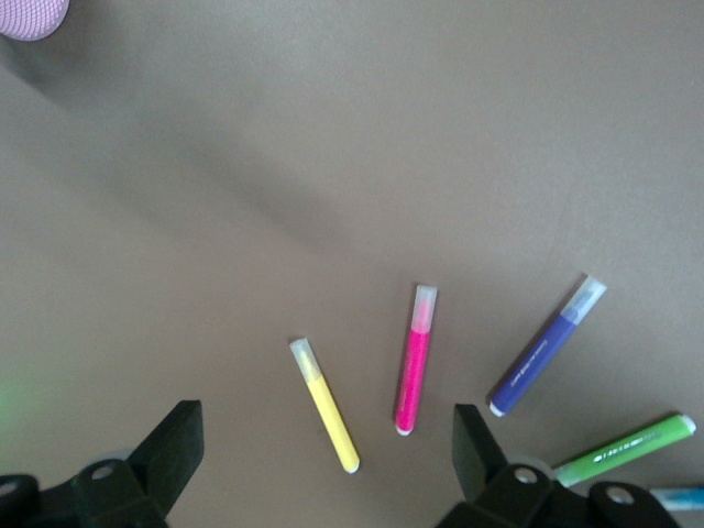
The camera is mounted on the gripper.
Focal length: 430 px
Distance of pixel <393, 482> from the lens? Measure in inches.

15.3 inches.

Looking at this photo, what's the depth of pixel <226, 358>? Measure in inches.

14.7 inches.

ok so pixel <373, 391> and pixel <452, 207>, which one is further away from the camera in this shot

Pixel <373, 391>.

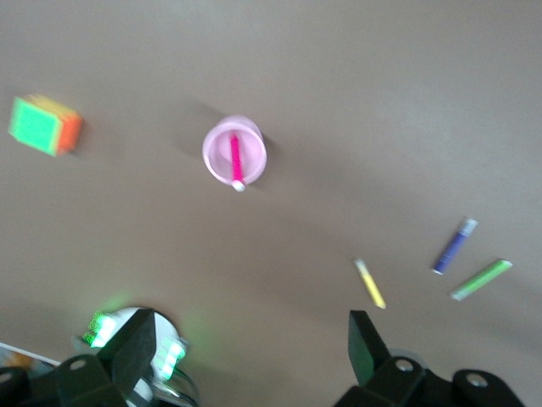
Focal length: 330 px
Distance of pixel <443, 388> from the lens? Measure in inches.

4.0 inches.

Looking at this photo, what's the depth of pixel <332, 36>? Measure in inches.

20.1 inches.

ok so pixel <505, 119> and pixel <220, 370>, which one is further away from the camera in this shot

Pixel <220, 370>.

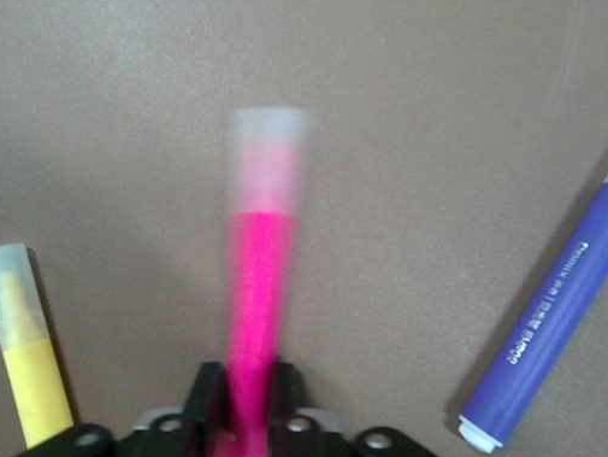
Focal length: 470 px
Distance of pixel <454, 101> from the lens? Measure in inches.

6.6 inches.

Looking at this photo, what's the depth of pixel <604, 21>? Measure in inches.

6.6 inches.

